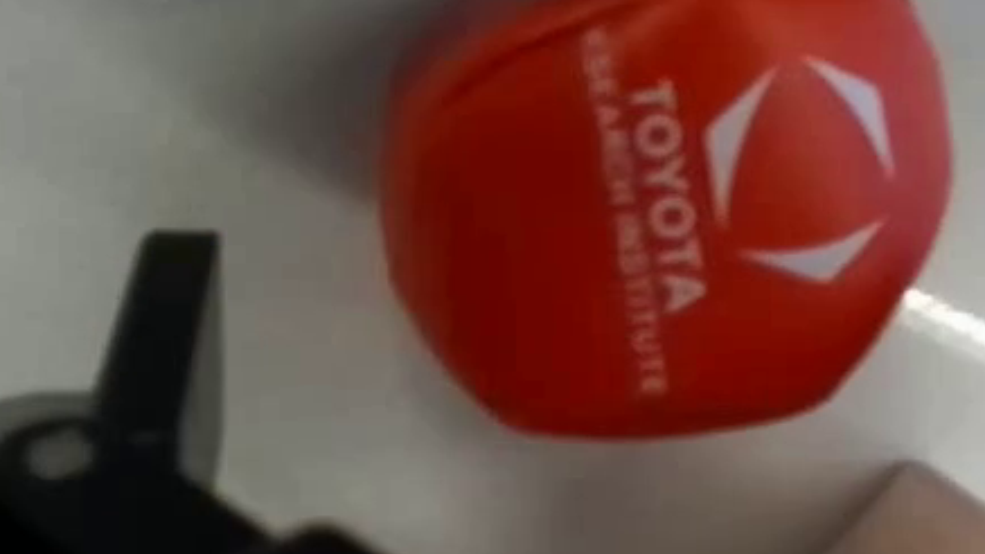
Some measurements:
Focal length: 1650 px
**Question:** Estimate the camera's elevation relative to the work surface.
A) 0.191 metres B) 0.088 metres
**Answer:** A

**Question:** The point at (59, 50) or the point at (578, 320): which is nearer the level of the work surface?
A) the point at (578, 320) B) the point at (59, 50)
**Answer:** B

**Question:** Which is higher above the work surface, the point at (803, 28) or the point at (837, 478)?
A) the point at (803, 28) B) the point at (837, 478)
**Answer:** A

